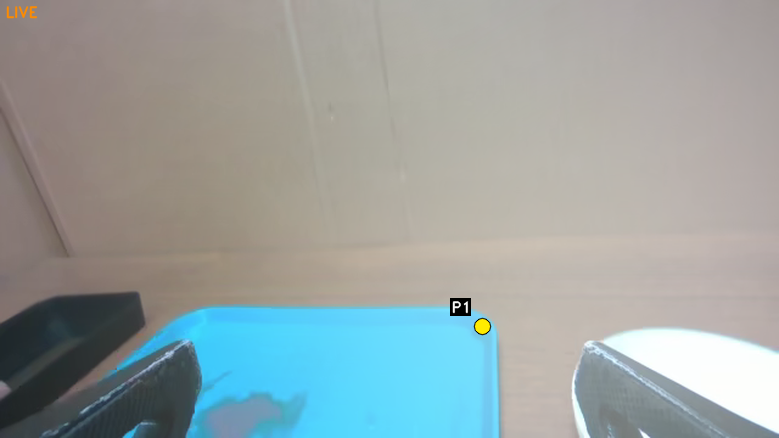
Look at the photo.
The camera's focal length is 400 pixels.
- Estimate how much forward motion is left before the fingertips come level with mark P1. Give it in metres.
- 0.256 m
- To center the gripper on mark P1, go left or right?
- right
